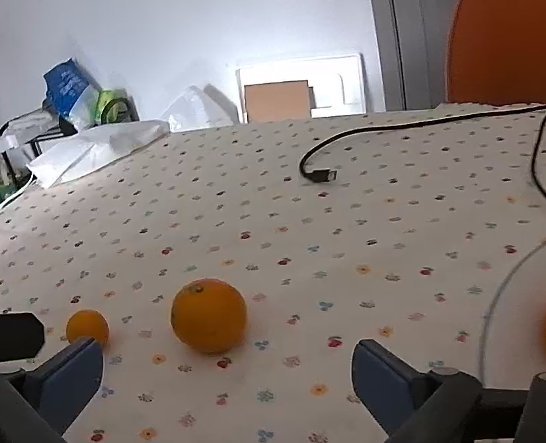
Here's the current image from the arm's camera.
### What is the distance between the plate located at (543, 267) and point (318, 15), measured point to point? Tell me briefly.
Straight line: 156 cm.

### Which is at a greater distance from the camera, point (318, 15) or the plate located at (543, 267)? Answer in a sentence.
I think point (318, 15).

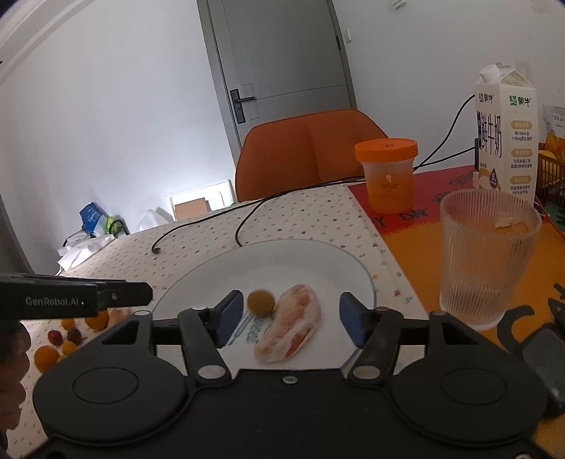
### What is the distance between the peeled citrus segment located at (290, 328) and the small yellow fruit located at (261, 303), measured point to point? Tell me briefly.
Straight line: 5 cm.

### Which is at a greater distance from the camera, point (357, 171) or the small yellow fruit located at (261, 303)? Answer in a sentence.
I think point (357, 171).

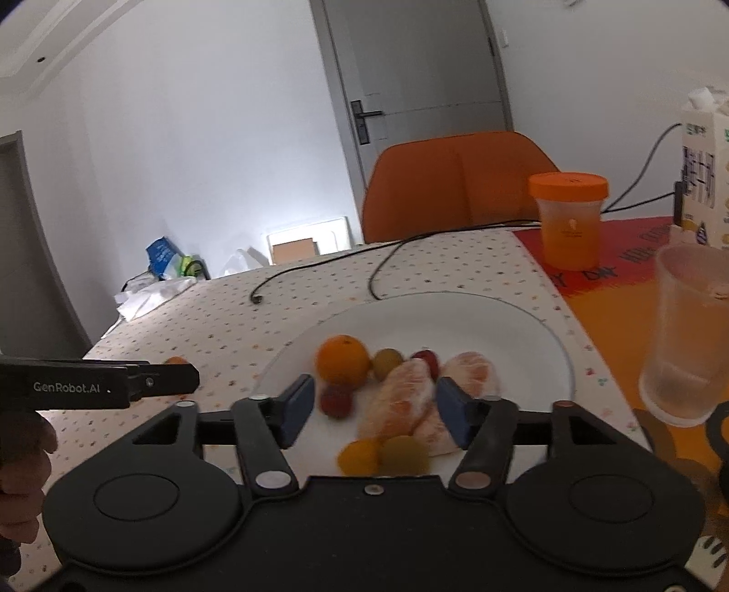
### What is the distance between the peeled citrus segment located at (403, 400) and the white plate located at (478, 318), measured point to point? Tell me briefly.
Straight line: 10 cm.

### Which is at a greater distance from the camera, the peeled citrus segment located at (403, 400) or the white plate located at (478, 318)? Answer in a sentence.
I think the white plate.

